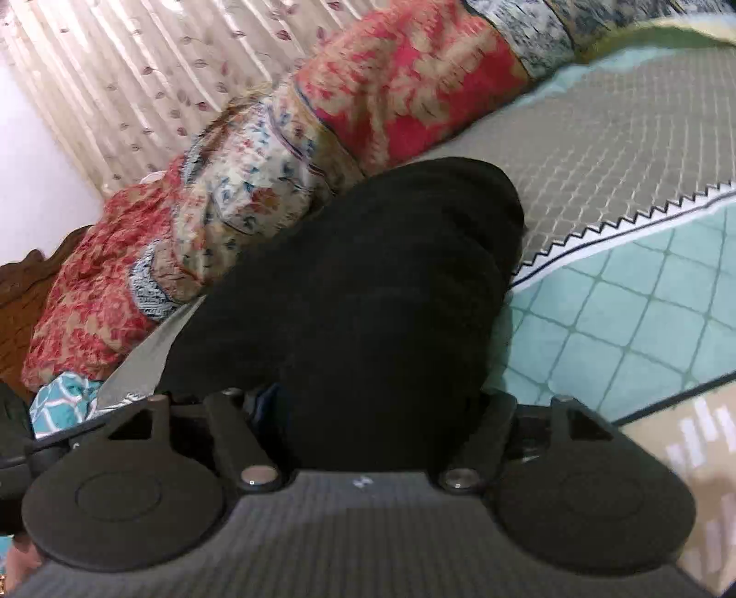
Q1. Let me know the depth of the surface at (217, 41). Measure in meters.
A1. 0.771 m.

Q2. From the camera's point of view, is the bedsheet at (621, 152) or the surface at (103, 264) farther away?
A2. The surface at (103, 264).

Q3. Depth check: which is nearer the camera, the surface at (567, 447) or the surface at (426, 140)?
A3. The surface at (567, 447).

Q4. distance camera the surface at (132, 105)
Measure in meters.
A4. 0.899 m.

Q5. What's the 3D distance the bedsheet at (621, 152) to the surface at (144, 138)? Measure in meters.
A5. 1.362 m.

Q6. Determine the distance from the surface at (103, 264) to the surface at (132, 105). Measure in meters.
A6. 0.621 m.

